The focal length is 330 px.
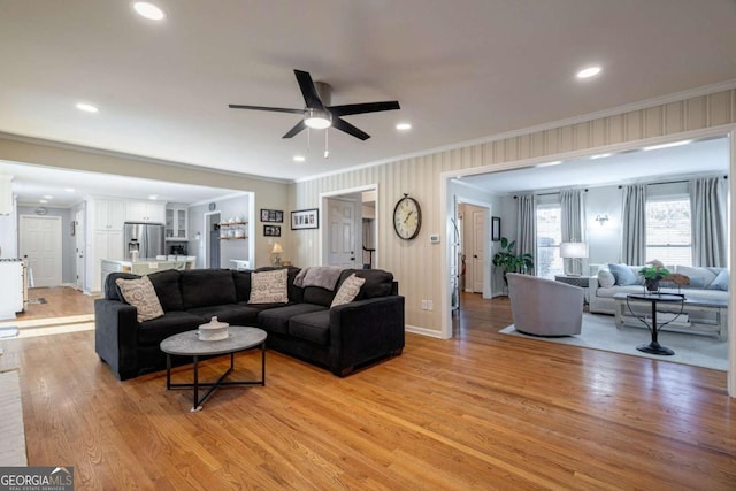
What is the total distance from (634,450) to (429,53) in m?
2.87

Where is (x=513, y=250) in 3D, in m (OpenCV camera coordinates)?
(3.64, 0.12, 8.30)

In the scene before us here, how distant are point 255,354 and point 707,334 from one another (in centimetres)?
598

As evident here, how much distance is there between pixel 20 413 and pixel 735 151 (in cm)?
498

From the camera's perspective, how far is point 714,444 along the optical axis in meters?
2.09

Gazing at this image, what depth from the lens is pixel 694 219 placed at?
19.8ft

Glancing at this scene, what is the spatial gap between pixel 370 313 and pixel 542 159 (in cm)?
258

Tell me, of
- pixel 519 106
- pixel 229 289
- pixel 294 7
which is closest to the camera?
pixel 294 7

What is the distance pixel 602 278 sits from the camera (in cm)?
587

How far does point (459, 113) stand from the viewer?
3.38 m

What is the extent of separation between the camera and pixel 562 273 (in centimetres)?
771

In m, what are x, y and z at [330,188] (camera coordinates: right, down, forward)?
(-0.69, -1.06, 6.12)

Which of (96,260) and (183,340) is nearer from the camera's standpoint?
(183,340)

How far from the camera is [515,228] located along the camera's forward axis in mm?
8305

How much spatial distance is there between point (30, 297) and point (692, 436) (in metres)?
11.5

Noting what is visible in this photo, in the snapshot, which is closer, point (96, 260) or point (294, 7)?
point (294, 7)

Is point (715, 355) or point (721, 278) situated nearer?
point (715, 355)

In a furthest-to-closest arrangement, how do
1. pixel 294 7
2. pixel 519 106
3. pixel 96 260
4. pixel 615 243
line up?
pixel 96 260
pixel 615 243
pixel 519 106
pixel 294 7

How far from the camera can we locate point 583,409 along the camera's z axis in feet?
8.32

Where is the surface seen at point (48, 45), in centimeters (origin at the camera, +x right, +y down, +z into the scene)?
(-213, -134, 222)

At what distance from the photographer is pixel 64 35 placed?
211 cm

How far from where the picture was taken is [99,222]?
8.42 meters

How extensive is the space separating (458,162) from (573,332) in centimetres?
280
